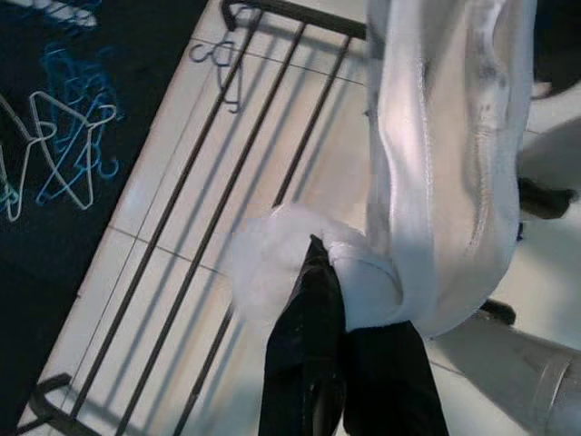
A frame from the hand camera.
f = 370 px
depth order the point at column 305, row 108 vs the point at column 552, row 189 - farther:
the point at column 305, row 108
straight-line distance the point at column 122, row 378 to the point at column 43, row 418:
16.4 cm
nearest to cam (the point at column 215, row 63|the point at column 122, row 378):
the point at column 122, row 378
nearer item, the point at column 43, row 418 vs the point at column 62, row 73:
the point at column 43, row 418
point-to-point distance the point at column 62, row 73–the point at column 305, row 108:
68.3 cm
